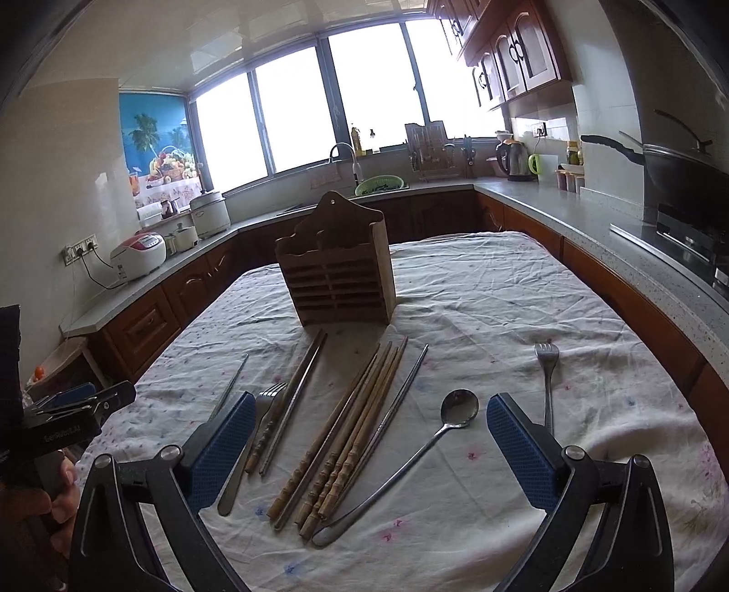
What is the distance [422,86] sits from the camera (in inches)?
63.03

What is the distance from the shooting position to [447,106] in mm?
1662

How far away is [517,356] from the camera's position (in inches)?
10.88

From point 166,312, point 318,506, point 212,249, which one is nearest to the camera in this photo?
point 318,506

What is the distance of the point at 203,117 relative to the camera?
1801 mm

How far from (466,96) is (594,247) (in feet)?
6.38

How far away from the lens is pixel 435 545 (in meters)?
0.13

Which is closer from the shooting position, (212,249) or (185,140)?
(212,249)

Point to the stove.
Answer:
(691, 241)

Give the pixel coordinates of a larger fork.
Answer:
[253,442]

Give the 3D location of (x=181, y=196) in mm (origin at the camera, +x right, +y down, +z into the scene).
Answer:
(-1578, -972, 1808)

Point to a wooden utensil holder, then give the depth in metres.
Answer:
[338, 269], 0.365 metres

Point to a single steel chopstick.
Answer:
(230, 387)

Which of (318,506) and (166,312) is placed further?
(166,312)

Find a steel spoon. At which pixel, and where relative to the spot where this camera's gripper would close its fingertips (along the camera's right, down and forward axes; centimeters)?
(422,451), offset (4.1, 7.7, 7.8)

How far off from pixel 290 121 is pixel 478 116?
1501mm

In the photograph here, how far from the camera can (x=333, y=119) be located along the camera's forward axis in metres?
1.81

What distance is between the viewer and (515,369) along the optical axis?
26.0 cm

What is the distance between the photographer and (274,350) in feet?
1.25

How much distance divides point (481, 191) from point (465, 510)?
4.340ft

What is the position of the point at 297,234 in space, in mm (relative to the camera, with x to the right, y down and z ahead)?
(-113, -121, 415)

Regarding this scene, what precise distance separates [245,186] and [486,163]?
192.9 cm

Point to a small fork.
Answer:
(548,378)
